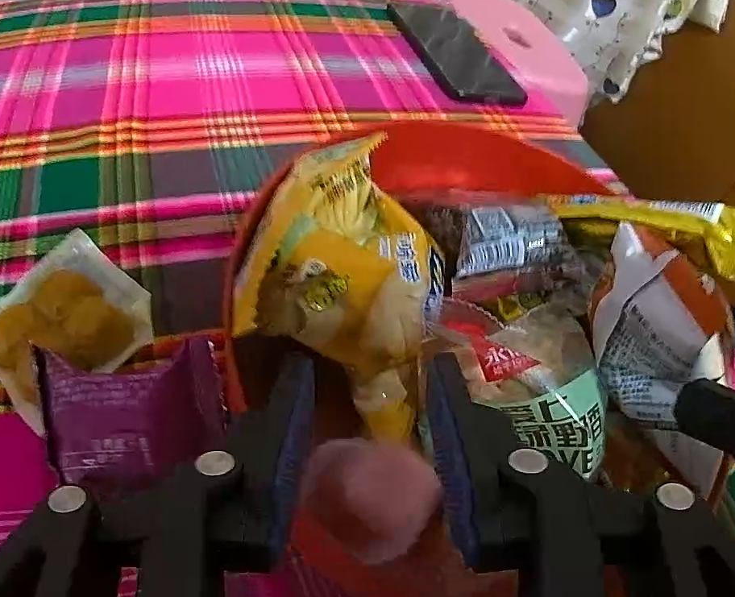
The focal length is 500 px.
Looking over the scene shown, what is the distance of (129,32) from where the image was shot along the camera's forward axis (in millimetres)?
300

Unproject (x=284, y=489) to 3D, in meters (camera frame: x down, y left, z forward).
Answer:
(0.033, 0.014, 0.080)

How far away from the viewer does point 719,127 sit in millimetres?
731

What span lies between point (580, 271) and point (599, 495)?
0.459 feet

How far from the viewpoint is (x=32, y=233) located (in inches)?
7.58

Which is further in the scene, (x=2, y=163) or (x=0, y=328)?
(x=2, y=163)

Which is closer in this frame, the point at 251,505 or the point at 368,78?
the point at 251,505

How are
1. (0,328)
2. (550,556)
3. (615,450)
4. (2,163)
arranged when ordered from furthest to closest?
(2,163), (615,450), (0,328), (550,556)

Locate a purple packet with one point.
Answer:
(119, 412)

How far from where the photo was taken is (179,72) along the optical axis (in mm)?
284

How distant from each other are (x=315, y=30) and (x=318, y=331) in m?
0.320

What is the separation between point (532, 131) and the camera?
13.74 inches

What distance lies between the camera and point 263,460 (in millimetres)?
85

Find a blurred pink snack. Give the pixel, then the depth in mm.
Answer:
[372, 499], 124 mm

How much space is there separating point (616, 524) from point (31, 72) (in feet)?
1.217

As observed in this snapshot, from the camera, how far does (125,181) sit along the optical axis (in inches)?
8.81

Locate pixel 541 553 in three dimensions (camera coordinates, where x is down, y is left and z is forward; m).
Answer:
(0.036, -0.024, 0.060)

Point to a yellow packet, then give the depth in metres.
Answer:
[353, 283], 0.137 metres

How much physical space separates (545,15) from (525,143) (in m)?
0.696

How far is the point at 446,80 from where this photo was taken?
0.346 metres
